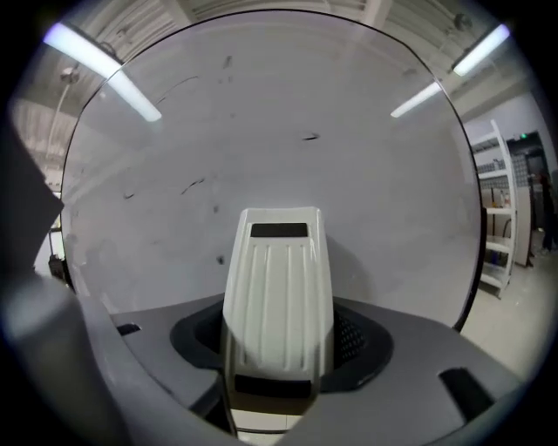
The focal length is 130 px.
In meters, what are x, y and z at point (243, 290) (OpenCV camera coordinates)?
(-0.020, 0.038, 0.069)

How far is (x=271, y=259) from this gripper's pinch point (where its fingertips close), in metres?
0.04

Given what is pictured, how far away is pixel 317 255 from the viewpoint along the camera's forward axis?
0.08 m

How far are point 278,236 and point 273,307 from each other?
42 millimetres

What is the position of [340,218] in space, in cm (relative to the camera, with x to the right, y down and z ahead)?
(5.3, -0.5, 10.8)

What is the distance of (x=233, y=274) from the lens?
73mm

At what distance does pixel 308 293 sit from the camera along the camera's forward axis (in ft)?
0.22

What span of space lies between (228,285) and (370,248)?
11.7cm

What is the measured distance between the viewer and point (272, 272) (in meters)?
0.07

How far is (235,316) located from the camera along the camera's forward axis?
2.45 inches

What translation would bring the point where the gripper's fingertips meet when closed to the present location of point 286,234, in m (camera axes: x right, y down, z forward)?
(0.011, -0.046, -0.022)

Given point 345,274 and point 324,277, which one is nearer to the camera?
point 324,277

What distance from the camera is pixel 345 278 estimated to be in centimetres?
10.1

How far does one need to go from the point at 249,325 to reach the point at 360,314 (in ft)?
0.20

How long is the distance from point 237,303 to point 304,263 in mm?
45

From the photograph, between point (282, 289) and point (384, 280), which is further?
point (384, 280)

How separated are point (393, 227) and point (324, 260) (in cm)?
9.2

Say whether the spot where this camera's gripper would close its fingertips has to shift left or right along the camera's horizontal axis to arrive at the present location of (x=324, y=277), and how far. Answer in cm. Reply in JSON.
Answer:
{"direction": "right", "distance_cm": 3.4}

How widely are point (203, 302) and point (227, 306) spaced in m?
0.02

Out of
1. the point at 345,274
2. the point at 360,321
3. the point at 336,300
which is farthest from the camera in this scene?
the point at 345,274

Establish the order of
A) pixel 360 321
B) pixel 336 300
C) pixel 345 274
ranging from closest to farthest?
pixel 360 321 → pixel 336 300 → pixel 345 274

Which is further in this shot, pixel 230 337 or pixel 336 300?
pixel 336 300

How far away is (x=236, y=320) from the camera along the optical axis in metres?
0.06

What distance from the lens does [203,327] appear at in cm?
5.0

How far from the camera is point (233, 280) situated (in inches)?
2.79

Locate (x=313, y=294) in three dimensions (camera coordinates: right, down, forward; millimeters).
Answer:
(19, 40, 68)
